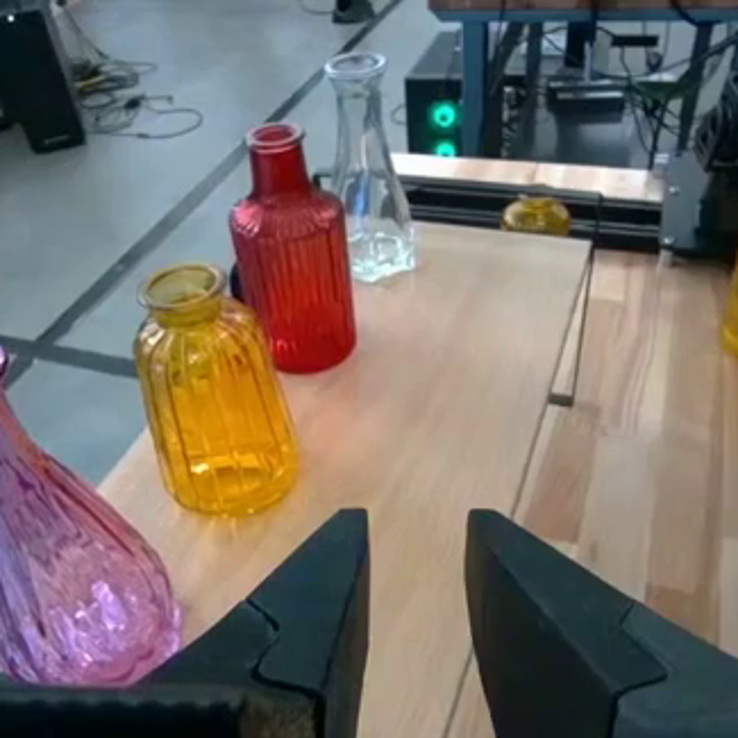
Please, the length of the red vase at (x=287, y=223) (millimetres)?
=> 129 millimetres.
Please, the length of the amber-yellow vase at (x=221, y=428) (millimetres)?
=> 114 millimetres.
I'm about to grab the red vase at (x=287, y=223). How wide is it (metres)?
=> 0.056 metres.
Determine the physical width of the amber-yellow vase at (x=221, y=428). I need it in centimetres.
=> 5.5 centimetres.
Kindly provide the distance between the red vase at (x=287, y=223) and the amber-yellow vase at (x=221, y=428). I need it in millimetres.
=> 113 millimetres.
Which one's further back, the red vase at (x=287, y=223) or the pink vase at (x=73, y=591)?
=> The red vase.
